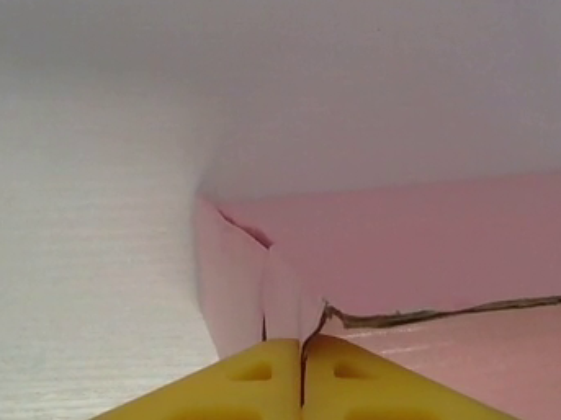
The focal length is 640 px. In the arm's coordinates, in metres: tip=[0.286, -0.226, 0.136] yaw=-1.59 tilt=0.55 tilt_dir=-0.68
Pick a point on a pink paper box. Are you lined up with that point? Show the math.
Pink paper box: at (556, 335)
Spot straight below the gripper: (180, 230)
Error right in the image ≈ 0.129 m
Error up in the image ≈ -0.042 m
Image right, in the arm's axes = (cos(yaw), sin(yaw)) = (cos(-1.59), sin(-1.59)) = (-0.019, -1.000)
Image up, in the arm's axes = (-sin(yaw), cos(yaw)) = (1.000, -0.019)
Move = error right · image right + error up · image up = 0.129 · (-0.019, -1.000) + (-0.042) · (1.000, -0.019) = (-0.044, -0.128) m
Goal = tip + move = (0.286, -0.226) + (-0.044, -0.128) = (0.242, -0.354) m
Distance to move = √((-0.044)² + (-0.128)²) = 0.135 m
Lined up (within 0.02 m)? 0.135 ≥ 0.02, so no
